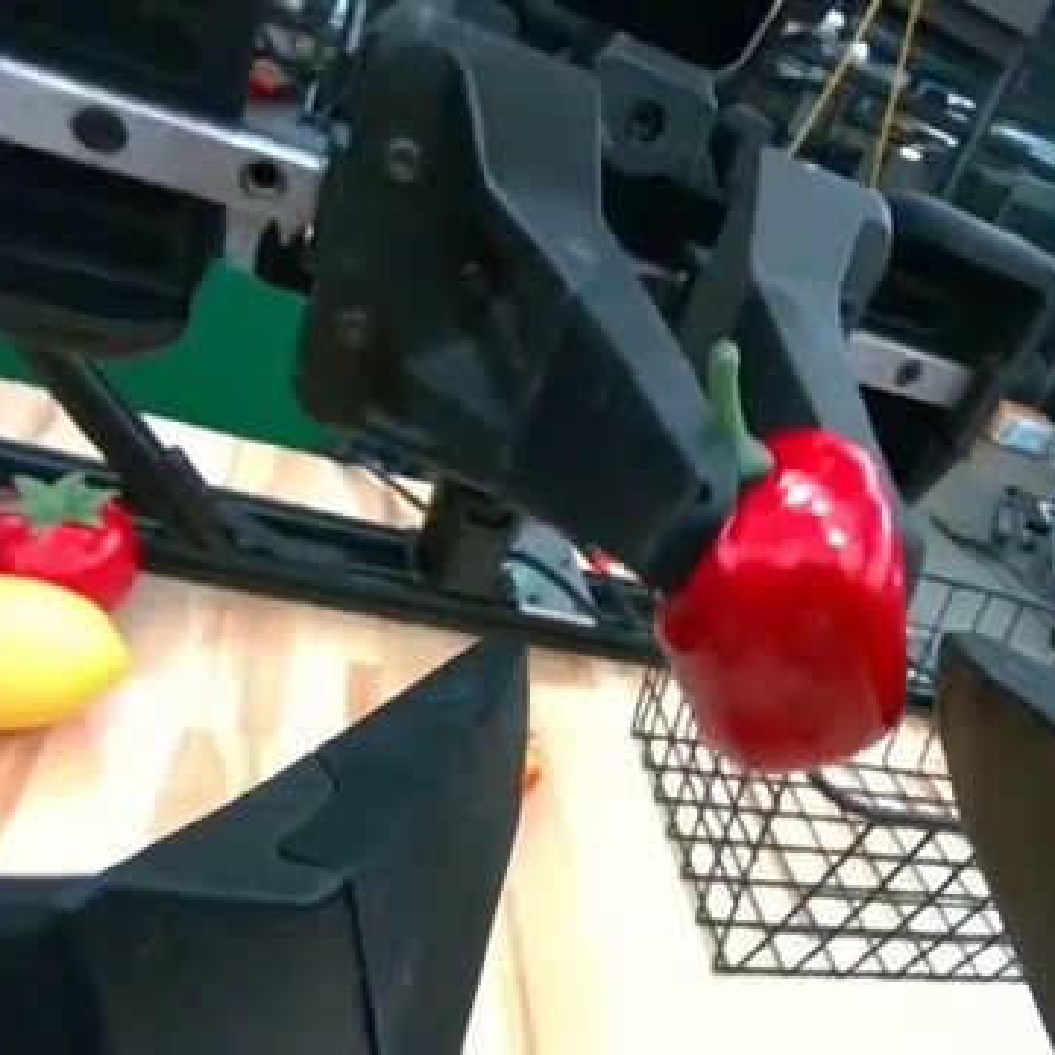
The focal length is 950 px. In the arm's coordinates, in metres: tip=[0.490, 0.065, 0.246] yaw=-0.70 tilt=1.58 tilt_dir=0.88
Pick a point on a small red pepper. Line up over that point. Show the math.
Small red pepper: at (783, 616)
Going straight down, the gripper lands at: (759, 686)
Error right in the image ~ -0.006 m, after correcting for the viewing angle (in raw pixels, the point is right of the landing spot)
Error up in the image ~ -0.015 m, after correcting for the viewing angle (in raw pixels, the point is above the landing spot)
Image right, in the arm's axes = (cos(yaw), sin(yaw)) = (cos(-0.70), sin(-0.70)) = (0.765, -0.644)
Image up, in the arm's axes = (-sin(yaw), cos(yaw)) = (0.644, 0.765)
Move = error right * image right + error up * image up = -0.006 * (0.765, -0.644) + (-0.015) * (0.644, 0.765) = (-0.014, -0.008) m
New position = tip + move = (0.490, 0.065) + (-0.014, -0.008) = (0.476, 0.057) m
Length of the move = sqrt((-0.014)**2 + (-0.008)**2) = 0.016 m
Lined up already (within 0.02 m)? 0.016 < 0.02, so yes
